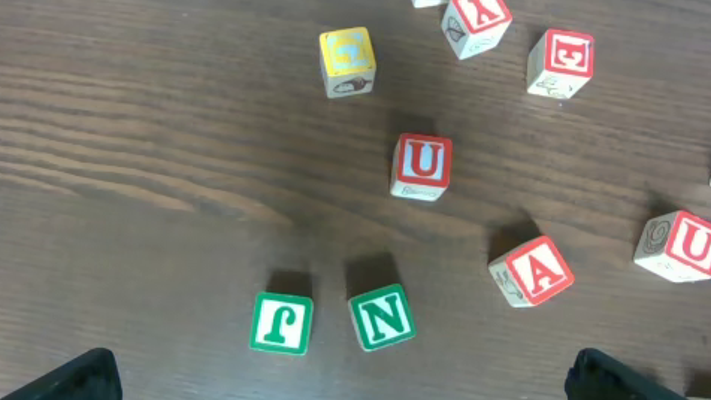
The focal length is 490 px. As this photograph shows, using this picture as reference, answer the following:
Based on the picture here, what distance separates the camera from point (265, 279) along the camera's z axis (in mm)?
289

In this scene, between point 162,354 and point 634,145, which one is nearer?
point 162,354

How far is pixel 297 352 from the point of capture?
0.820ft

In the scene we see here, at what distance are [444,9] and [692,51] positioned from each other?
175 millimetres

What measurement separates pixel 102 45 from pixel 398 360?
0.926 ft

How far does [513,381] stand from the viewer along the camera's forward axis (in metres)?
0.28

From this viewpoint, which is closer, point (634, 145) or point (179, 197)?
point (179, 197)

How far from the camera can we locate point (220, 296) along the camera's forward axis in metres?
0.28

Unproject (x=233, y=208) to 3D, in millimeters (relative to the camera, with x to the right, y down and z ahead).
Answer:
(-76, 5, 299)

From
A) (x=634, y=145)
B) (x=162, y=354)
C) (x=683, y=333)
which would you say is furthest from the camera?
(x=634, y=145)

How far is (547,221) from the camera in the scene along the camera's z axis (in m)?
0.31

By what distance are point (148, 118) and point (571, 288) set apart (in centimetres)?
28.7

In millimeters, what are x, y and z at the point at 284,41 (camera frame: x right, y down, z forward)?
(-49, -108, 331)

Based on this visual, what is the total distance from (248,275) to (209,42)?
0.16m

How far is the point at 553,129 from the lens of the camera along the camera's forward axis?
0.32m

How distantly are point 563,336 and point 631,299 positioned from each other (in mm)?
49

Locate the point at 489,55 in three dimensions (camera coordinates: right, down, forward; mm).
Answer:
(91, -98, 335)

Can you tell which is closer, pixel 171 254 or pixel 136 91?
pixel 171 254

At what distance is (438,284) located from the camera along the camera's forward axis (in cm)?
29.4

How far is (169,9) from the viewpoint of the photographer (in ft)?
1.09

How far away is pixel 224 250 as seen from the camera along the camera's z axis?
0.957 ft

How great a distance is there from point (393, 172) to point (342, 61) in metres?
0.07

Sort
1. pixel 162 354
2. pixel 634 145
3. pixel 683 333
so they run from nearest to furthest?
pixel 162 354
pixel 683 333
pixel 634 145
